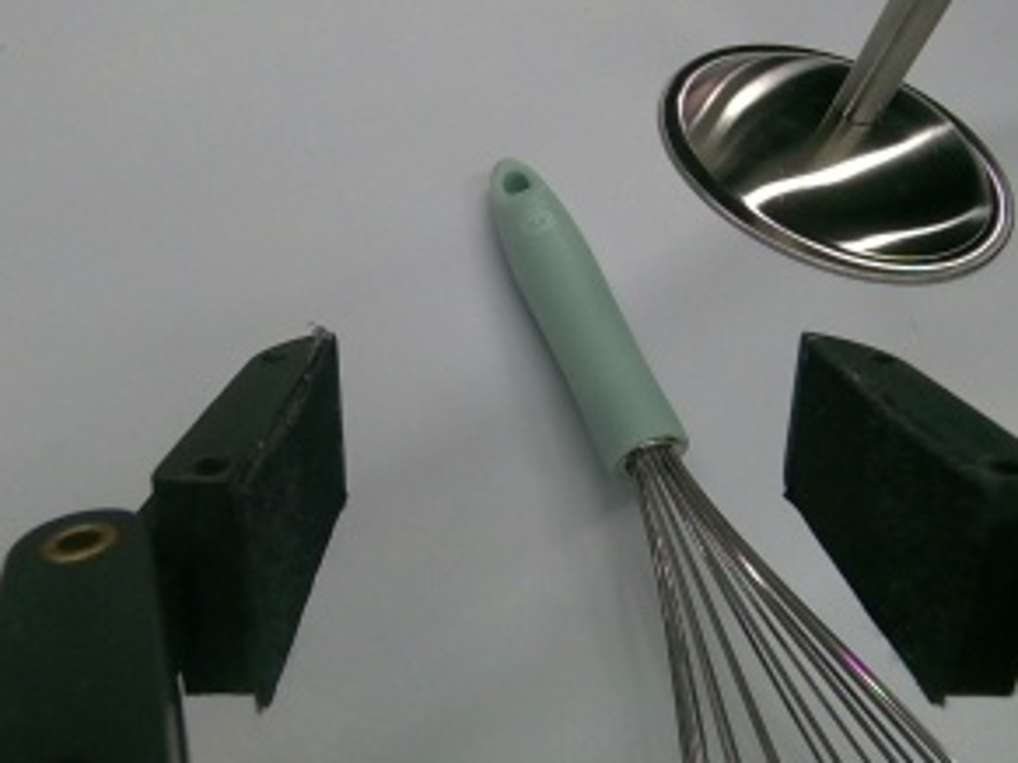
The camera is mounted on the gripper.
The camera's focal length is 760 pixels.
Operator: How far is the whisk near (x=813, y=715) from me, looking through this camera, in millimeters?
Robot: 176 mm
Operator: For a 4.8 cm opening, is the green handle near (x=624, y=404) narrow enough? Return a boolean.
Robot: true
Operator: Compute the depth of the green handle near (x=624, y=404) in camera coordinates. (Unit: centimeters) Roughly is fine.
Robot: 19 cm
